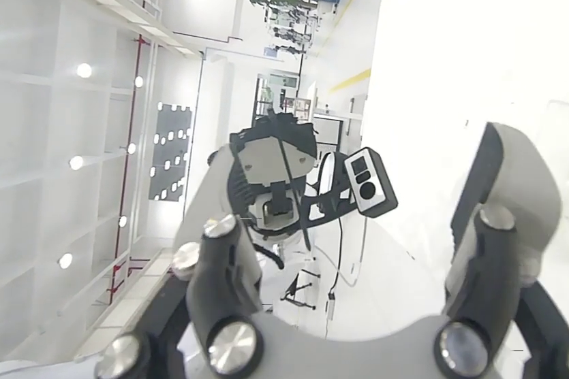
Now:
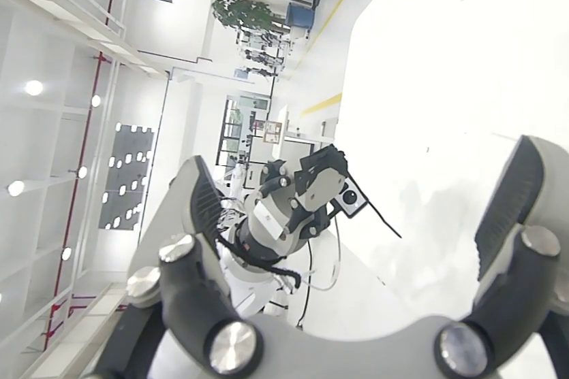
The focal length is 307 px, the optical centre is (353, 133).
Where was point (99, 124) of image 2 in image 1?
[143, 104]
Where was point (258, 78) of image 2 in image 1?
[287, 56]
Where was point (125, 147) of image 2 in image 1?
[167, 125]
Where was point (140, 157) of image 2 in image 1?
[181, 134]
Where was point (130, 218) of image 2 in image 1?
[175, 191]
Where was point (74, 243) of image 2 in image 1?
[129, 212]
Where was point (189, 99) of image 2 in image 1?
[222, 78]
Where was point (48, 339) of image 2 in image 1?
[112, 294]
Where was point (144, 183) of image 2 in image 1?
[186, 158]
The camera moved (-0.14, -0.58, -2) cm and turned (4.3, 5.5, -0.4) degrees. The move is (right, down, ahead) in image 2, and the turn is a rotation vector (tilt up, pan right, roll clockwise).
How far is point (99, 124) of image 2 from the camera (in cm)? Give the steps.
Same point in image 1: (143, 104)
Lens distortion: small
With the camera's turn undone = (143, 104) rotated by (-4.3, -5.5, 0.4) degrees = (98, 124)
Disparity in x = 98 − 99 = -1 px, too small to triangulate
Depth by eye ≈ 628.9 cm
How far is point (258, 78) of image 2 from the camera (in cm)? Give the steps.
Same point in image 1: (287, 56)
Lens distortion: small
With the camera's turn undone = (287, 56) rotated by (-4.3, -5.5, 0.4) degrees = (257, 78)
Disparity in x = 257 − 258 = -1 px, too small to triangulate
Depth by eye ≈ 677.6 cm
